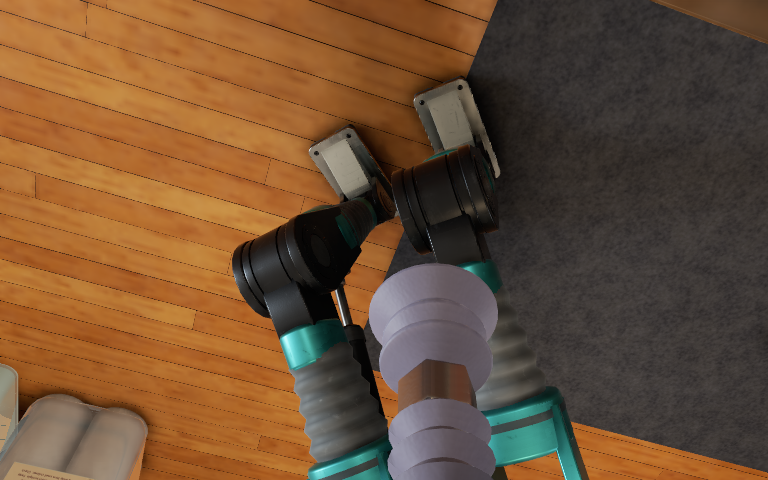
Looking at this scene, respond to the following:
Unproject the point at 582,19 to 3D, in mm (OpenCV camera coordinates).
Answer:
(308, -343, 989)

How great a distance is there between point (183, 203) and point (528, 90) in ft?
2.165

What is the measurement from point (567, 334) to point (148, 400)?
973mm

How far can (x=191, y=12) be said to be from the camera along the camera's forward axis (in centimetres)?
100.8

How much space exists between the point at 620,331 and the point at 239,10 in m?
0.967

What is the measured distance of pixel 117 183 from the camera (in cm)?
118.3

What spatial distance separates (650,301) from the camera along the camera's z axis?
1.286 metres

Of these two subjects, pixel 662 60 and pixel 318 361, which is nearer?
pixel 318 361

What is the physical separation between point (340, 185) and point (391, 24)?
283 mm

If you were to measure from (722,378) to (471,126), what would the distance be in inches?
33.06

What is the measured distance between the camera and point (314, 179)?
1164 millimetres

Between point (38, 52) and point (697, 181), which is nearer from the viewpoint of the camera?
point (38, 52)

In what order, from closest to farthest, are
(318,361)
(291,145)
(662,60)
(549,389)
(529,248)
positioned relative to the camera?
(549,389) < (318,361) < (662,60) < (291,145) < (529,248)

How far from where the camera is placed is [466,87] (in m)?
1.030

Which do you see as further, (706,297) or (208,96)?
(706,297)

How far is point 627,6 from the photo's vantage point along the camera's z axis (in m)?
0.976

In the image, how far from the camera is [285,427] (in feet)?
5.047

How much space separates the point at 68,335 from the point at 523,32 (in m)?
1.130

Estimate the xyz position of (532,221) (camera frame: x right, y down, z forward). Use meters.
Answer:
(0.278, -0.035, 1.192)

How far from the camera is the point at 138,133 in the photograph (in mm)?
1126

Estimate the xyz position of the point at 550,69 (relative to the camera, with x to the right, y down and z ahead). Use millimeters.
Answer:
(270, -277, 1034)

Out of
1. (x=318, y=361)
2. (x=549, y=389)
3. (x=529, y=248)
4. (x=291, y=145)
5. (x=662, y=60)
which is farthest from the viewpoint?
(x=529, y=248)

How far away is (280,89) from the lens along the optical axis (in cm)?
107.2
